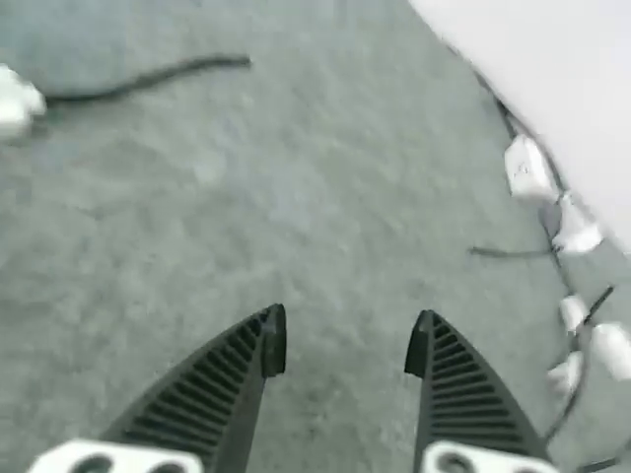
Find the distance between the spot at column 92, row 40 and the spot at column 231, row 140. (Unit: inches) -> about 3.3 in
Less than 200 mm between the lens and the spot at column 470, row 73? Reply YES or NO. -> NO
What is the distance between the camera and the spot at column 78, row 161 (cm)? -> about 20.9 cm
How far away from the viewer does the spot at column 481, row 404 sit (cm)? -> about 8.9 cm
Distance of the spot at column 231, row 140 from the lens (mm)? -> about 259 mm
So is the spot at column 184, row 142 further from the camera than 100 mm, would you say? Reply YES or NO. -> YES
